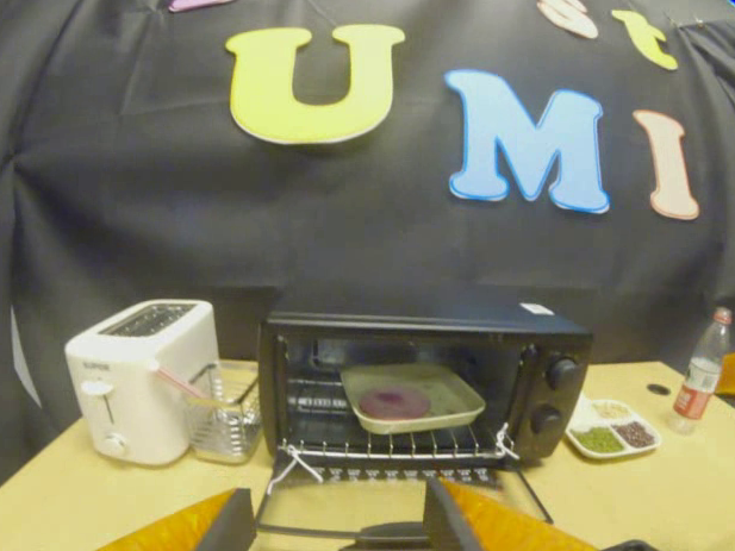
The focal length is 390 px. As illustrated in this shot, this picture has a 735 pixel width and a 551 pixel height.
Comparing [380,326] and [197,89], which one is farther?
[197,89]

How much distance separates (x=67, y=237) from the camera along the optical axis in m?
0.60

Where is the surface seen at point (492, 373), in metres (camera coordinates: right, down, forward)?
(0.157, 0.132, 0.440)

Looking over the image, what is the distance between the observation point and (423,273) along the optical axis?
2.302 feet

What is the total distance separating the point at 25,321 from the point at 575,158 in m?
1.25

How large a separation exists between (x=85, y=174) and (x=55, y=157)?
0.10 metres

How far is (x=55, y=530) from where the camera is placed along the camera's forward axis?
0.20m

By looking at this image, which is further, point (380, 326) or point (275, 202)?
point (275, 202)

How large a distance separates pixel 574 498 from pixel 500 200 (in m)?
0.58

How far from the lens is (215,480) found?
350mm

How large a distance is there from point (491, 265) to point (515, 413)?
38.7 cm

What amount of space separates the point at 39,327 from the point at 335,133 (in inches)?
30.08

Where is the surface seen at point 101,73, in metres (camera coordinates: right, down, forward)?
(-0.552, -0.541, 0.571)

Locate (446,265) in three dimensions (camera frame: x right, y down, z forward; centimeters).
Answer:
(14.7, -2.2, 70.2)

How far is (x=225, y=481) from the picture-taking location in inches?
13.76

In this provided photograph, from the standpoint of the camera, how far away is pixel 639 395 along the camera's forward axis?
56.9 cm

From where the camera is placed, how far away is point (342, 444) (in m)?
0.40

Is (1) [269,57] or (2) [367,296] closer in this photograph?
(2) [367,296]

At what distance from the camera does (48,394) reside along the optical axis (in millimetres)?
610

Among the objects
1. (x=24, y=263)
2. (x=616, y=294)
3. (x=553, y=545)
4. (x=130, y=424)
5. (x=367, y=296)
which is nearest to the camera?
(x=553, y=545)

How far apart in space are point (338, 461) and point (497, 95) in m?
0.78

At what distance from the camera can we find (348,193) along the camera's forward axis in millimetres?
672

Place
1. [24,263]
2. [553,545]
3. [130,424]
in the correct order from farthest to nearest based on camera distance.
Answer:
[24,263], [130,424], [553,545]
